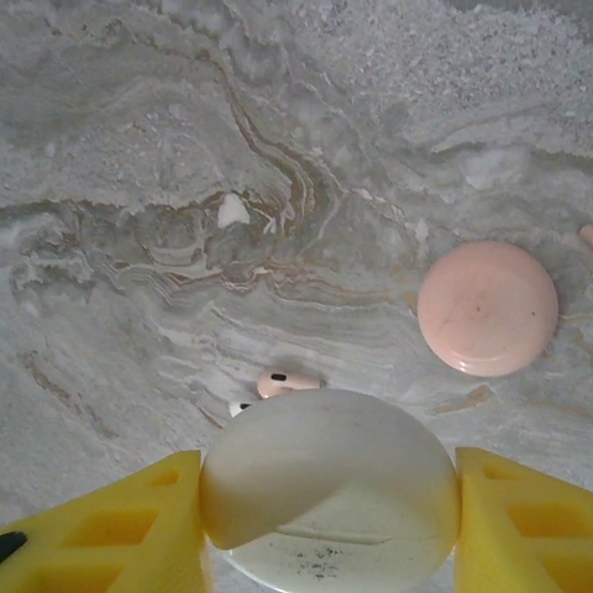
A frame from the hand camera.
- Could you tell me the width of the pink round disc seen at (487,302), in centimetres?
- approx. 4.8 centimetres
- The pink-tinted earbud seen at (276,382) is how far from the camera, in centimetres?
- approx. 22.4 centimetres
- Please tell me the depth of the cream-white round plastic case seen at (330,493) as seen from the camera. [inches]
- approx. 3.0 inches
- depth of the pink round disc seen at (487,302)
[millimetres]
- approx. 168 millimetres
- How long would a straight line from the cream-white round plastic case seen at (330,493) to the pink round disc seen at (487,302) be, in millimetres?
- approx. 112 millimetres
